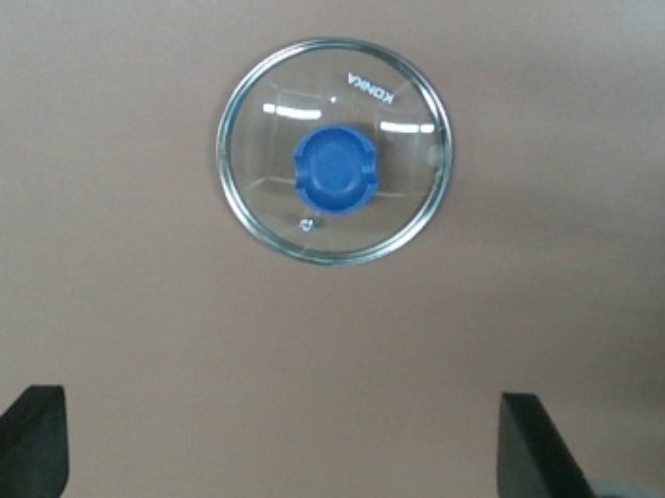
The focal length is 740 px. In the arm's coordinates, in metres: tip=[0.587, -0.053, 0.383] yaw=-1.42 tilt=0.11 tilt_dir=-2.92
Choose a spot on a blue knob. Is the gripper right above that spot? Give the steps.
Blue knob: at (334, 158)
Where the gripper would land: (310, 153)
Gap right in the picture ≈ 0.016 m
Gap up in the picture ≈ -0.003 m
Picture right, in the arm's axes = (cos(yaw), sin(yaw)) = (cos(-1.42), sin(-1.42)) = (0.150, -0.989)
Picture up, in the arm's axes = (-sin(yaw), cos(yaw)) = (0.989, 0.150)
Move = gap right × picture right + gap up × picture up = 0.016 × (0.150, -0.989) + (-0.003) × (0.989, 0.150) = (-0.001, -0.016) m
New position = tip + move = (0.587, -0.053) + (-0.001, -0.016) = (0.586, -0.069) m
Length of the move = √((-0.001)² + (-0.016)²) = 0.016 m
Lined up (within 0.02 m)? 0.016 < 0.02, so yes
